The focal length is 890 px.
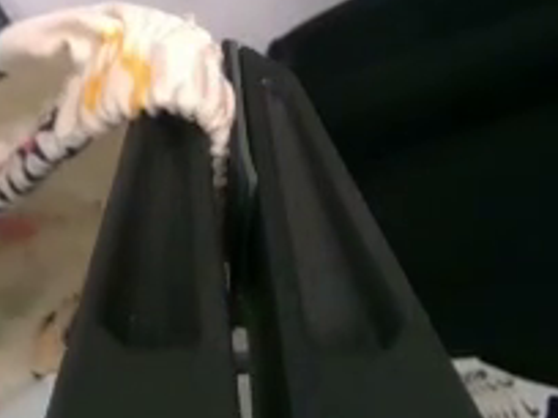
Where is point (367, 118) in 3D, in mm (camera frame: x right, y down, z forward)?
(64, -69, 676)

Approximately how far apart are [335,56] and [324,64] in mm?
12

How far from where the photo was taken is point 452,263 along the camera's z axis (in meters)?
0.588

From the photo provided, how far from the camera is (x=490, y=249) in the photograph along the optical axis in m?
0.571

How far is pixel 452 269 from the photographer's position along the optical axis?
58.8cm

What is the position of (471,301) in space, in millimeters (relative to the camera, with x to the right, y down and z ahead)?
(114, 54, 572)

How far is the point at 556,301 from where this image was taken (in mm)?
526

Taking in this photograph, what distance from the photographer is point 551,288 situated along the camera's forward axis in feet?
1.743

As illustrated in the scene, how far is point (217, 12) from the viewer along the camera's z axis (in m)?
1.251

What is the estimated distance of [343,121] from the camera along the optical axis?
691mm

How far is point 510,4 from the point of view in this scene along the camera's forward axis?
1.998 ft

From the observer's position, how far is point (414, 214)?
61.8 centimetres

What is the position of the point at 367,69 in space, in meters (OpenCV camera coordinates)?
(0.066, -0.108, 0.688)
